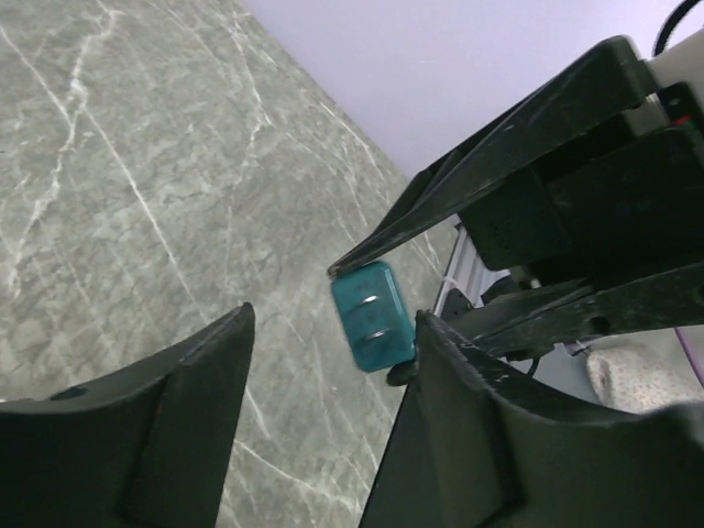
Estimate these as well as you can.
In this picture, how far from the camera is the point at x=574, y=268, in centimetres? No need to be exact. Depth: 18 cm.
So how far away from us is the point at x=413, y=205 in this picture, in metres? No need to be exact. Its depth is about 0.19 m.
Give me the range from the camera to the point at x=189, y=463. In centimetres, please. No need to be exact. 9 cm.
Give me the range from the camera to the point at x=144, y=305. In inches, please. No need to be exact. 13 in.
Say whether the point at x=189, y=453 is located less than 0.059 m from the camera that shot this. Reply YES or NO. NO
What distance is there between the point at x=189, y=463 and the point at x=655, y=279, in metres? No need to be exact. Around 0.14 m, point to point.
